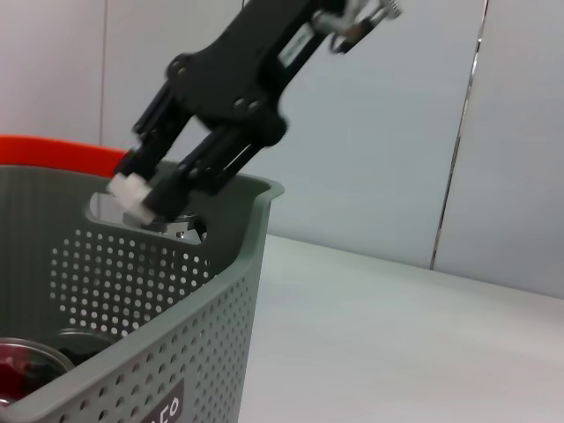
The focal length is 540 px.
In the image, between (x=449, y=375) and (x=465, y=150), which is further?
(x=465, y=150)

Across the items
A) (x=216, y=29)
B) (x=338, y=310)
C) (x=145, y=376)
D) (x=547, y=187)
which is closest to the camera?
(x=145, y=376)

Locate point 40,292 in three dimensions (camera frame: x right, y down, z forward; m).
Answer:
(-0.204, 0.066, 0.468)

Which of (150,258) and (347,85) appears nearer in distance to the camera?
(150,258)

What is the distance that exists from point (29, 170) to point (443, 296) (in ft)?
1.807

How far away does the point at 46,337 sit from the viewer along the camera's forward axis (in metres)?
0.475

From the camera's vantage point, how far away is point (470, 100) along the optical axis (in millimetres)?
803

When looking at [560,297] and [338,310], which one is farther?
[560,297]

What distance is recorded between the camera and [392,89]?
33.19 inches

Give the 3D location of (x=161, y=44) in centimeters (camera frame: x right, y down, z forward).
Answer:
(-20.1, -30.1, 94.9)

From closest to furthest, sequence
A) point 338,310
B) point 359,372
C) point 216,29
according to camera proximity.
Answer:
point 359,372 < point 338,310 < point 216,29

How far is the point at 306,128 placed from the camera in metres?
0.906

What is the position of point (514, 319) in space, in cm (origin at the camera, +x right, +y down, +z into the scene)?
(30.8, 13.5, 70.2)

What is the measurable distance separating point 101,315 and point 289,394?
0.175 m

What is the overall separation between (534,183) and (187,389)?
685mm

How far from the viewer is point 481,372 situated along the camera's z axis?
547 mm

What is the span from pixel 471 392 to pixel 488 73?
48.3 centimetres

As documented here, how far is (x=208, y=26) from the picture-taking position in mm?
915

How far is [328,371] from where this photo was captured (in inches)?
20.07

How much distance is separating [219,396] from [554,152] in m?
0.656

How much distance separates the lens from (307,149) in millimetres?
912

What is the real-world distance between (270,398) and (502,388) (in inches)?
9.17

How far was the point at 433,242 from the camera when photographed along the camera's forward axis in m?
0.859
